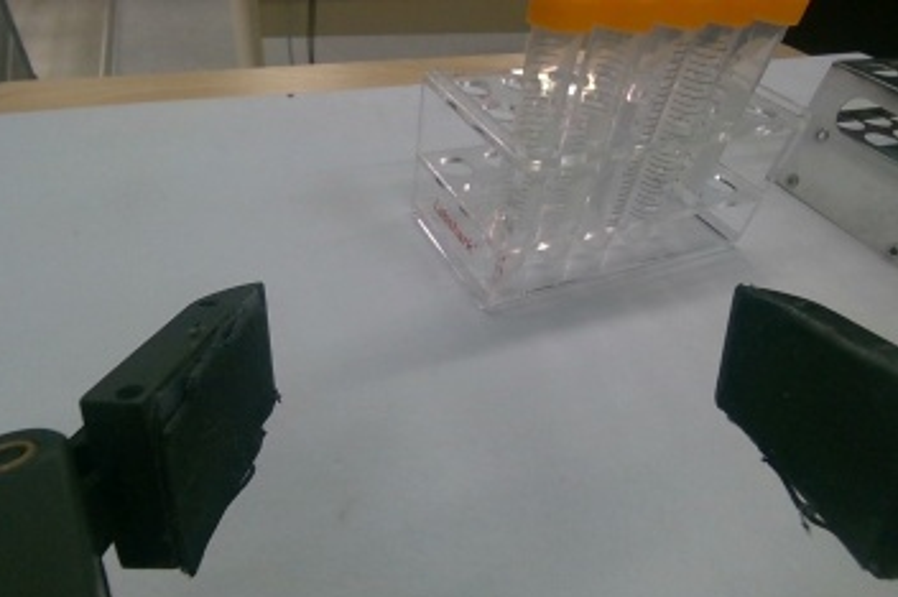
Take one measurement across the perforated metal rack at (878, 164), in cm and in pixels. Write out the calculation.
Real span ≈ 10.4 cm
Edges: (877, 59), (877, 248)
Apparent span = 248 - 59 = 189 px
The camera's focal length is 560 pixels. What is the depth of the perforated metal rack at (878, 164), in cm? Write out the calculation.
Distance = focal length × real span / apparent span = 560 × 10.4 / 189 = 30.8 cm
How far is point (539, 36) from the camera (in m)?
0.17
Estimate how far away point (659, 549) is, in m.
0.17
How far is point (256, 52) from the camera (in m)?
1.45
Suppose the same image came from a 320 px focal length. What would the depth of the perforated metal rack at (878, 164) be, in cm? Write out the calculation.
Distance = focal length × real span / apparent span = 320 × 10.4 / 189 = 17.6 cm
